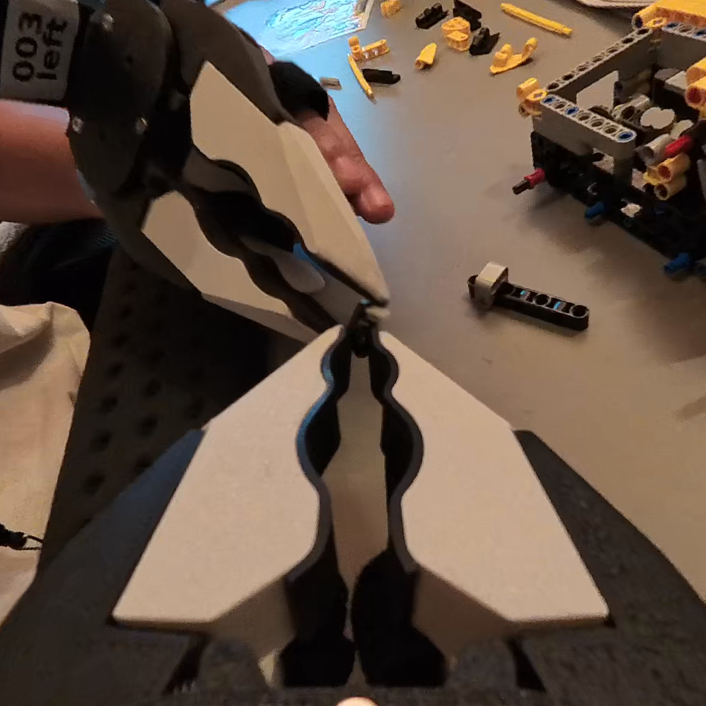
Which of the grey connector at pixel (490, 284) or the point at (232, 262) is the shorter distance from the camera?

point at (232, 262)

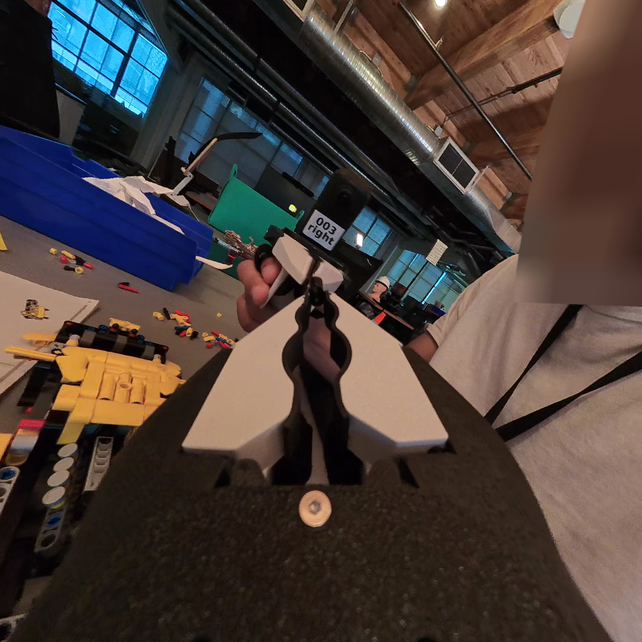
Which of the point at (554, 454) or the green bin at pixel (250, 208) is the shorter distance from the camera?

point at (554, 454)

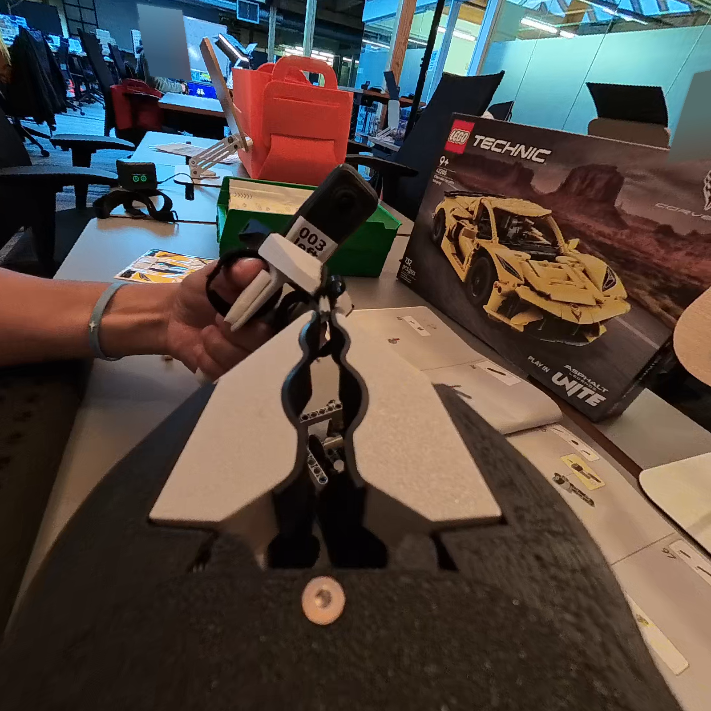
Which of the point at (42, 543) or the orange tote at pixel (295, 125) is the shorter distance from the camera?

point at (42, 543)

